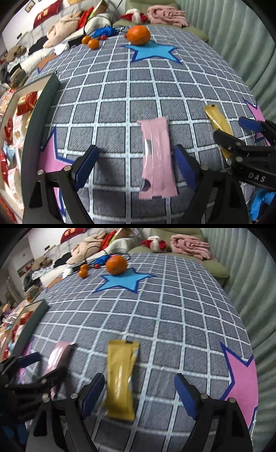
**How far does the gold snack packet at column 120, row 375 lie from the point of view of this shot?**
11.2 cm

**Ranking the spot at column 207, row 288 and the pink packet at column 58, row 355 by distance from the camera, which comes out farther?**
The spot at column 207, row 288

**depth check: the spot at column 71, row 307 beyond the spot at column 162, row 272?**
No

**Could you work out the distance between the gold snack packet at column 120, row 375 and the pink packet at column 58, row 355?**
10.4 cm

